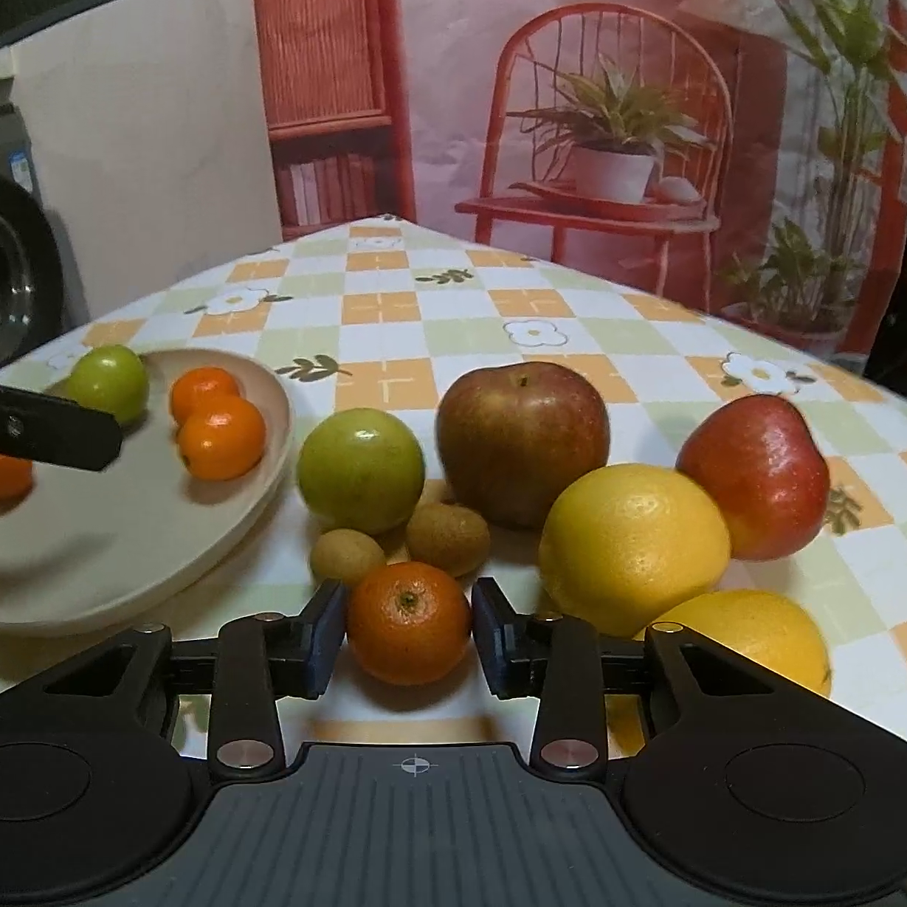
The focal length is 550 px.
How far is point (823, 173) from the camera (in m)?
0.684
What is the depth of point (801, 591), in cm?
17.4
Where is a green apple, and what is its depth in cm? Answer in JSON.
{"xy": [110, 384], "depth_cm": 25.1}
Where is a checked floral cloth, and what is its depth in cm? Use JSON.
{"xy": [582, 310], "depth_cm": 38.0}
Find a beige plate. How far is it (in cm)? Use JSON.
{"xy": [66, 568], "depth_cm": 20.0}
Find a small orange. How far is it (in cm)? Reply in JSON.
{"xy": [409, 623], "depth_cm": 13.0}
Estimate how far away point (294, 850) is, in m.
0.043
